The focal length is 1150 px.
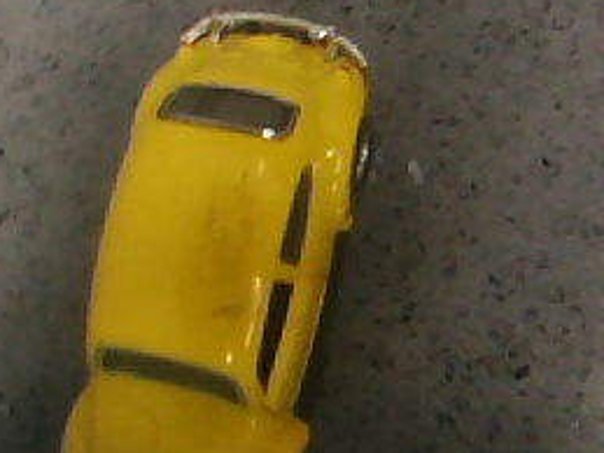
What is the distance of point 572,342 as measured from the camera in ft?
0.741

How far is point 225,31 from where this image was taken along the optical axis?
0.241m

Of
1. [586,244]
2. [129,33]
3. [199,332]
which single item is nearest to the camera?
[199,332]

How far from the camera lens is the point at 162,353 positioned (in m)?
0.202

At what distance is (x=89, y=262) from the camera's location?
247 mm

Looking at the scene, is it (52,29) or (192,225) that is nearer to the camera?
(192,225)

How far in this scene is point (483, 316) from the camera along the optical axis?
22.9 cm

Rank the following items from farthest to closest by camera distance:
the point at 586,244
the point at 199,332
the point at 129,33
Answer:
1. the point at 129,33
2. the point at 586,244
3. the point at 199,332

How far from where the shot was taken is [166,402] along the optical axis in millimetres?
204

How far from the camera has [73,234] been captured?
0.818 feet

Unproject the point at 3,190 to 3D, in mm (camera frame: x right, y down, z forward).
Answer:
(-67, -8, 254)

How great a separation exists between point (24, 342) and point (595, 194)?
123mm

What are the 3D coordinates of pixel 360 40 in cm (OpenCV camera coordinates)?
(1.2, -3.8, 24.1)

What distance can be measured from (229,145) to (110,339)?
41 mm

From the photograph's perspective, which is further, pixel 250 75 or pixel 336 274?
pixel 336 274

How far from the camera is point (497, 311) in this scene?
0.229 m

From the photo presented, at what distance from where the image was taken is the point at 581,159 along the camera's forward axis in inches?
9.04

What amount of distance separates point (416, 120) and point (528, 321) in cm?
4.6

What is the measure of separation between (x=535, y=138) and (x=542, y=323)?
0.036 meters

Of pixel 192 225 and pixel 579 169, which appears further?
pixel 579 169

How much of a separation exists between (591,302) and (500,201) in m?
0.026

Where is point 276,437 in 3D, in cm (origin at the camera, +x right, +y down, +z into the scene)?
(-0.5, 3.9, 20.9)
